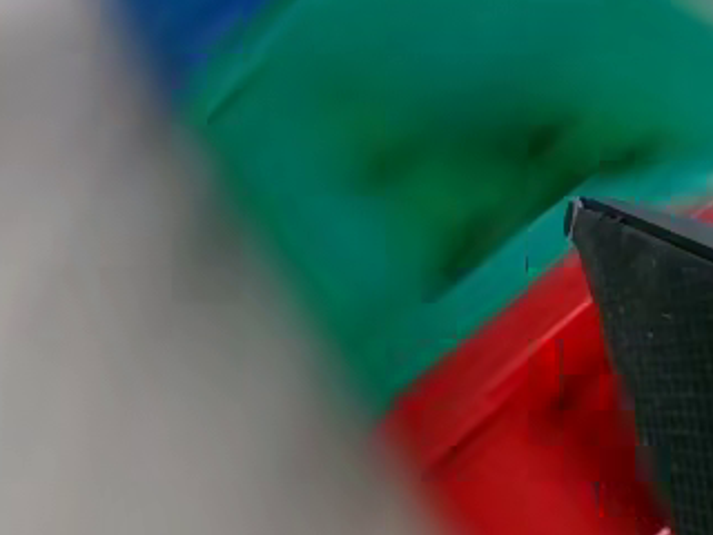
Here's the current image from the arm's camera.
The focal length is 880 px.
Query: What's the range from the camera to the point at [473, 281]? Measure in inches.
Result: It's 7.8 in away.
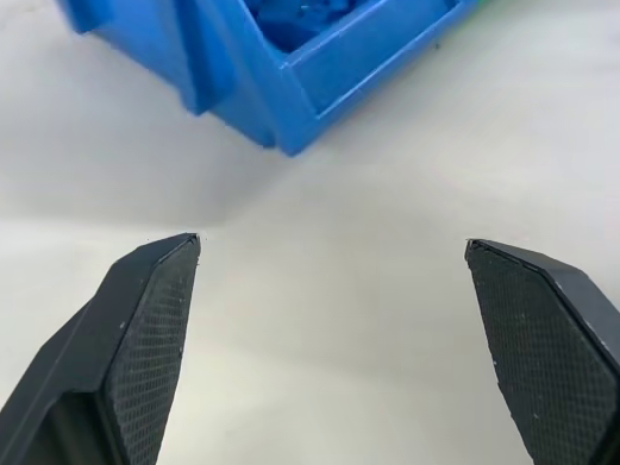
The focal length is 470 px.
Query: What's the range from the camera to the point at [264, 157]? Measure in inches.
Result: It's 7.5 in away.
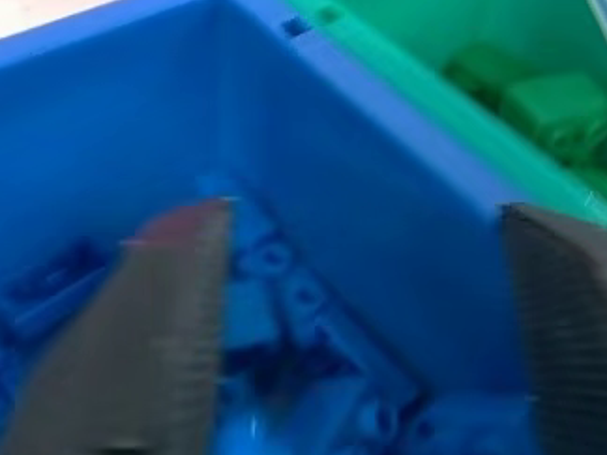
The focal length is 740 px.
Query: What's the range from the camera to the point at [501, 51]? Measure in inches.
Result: It's 11.0 in away.
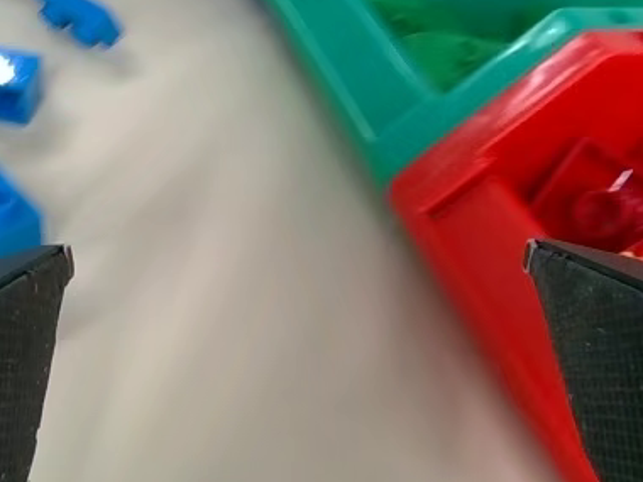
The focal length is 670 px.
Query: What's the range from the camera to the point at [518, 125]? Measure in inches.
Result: It's 6.8 in away.
